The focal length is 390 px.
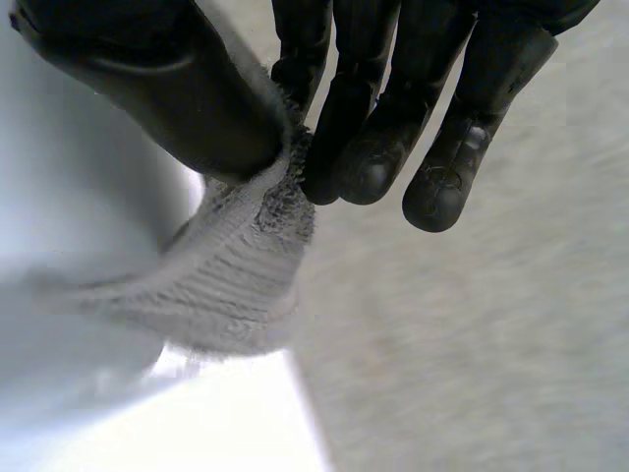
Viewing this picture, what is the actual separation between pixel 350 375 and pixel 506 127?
430 mm

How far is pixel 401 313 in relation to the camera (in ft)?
1.904

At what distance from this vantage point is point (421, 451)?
578 millimetres

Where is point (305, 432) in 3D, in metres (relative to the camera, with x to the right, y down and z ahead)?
(-0.009, 0.309, 0.598)

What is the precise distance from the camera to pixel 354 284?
0.601m

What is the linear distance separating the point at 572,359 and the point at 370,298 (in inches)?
11.10

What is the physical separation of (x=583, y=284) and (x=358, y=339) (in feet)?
1.043

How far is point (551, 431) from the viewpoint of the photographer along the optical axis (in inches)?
20.75

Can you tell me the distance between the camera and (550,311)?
0.522 meters

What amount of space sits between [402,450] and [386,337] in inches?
6.88

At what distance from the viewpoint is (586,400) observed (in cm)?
51.4

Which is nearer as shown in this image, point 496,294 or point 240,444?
point 240,444

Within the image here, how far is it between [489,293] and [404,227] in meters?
0.150

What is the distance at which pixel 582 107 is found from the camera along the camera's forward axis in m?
0.504

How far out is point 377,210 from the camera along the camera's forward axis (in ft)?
1.927

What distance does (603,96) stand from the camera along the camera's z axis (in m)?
0.497

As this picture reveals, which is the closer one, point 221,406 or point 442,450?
point 221,406

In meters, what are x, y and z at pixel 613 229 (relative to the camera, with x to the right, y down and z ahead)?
(0.393, -0.004, 0.498)

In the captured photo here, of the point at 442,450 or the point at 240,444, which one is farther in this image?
the point at 442,450

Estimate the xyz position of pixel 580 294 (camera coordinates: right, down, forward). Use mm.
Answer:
(359, 82, 511)

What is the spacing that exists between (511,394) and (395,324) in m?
0.184
